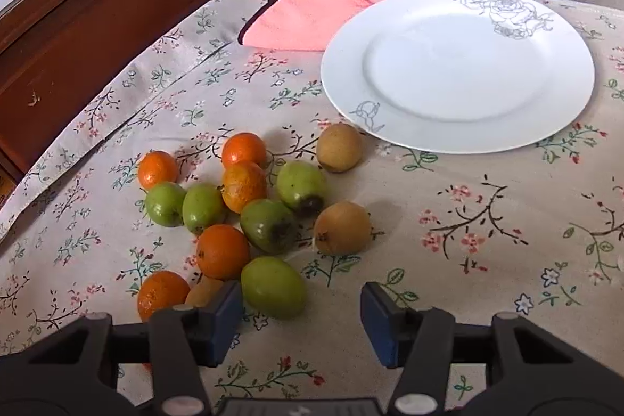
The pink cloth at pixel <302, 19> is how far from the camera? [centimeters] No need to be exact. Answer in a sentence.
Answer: Along the camera's viewing axis, the pink cloth at pixel <302, 19> is 35 centimeters out.
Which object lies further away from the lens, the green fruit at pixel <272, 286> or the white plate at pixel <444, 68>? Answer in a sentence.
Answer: Measured from the camera, the farther of the green fruit at pixel <272, 286> and the white plate at pixel <444, 68> is the white plate.
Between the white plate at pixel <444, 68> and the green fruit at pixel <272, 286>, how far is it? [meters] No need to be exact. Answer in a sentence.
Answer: The straight-line distance between the green fruit at pixel <272, 286> and the white plate at pixel <444, 68> is 0.20 meters.
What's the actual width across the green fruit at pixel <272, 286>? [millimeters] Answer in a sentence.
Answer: The span of the green fruit at pixel <272, 286> from edge to edge is 34 millimeters.
